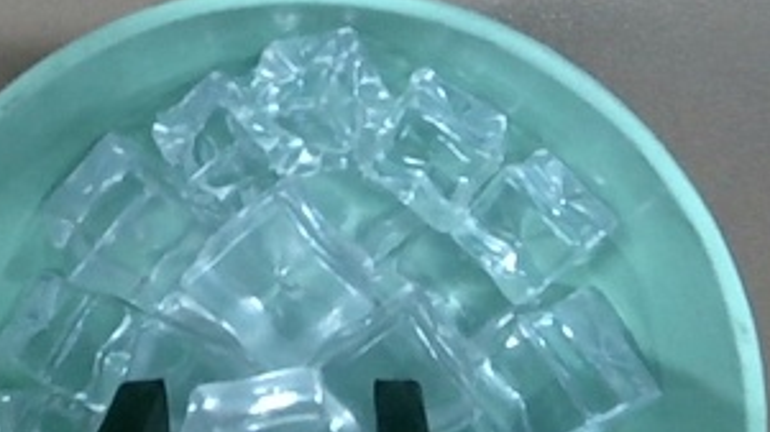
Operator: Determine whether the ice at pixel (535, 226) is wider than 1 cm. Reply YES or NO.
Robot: YES
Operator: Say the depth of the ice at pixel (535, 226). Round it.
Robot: 16 cm
